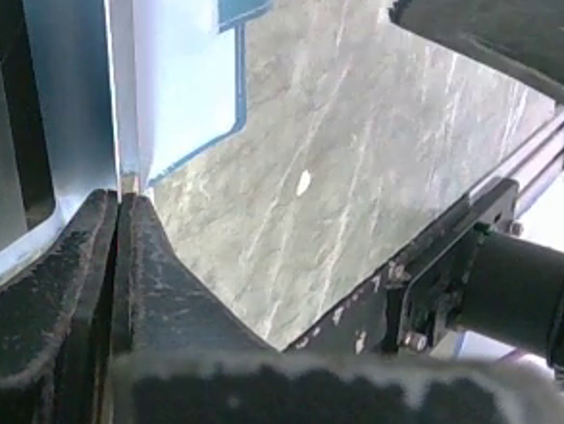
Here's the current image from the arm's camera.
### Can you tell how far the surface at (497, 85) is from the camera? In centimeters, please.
I'd say 50.2 centimeters.

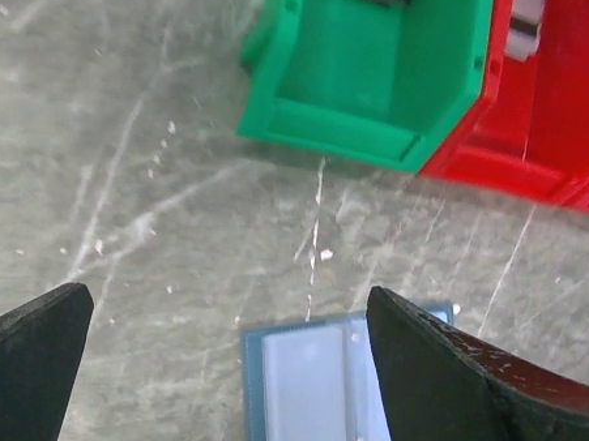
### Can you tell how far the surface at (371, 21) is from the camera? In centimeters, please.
I'd say 35.5 centimeters.

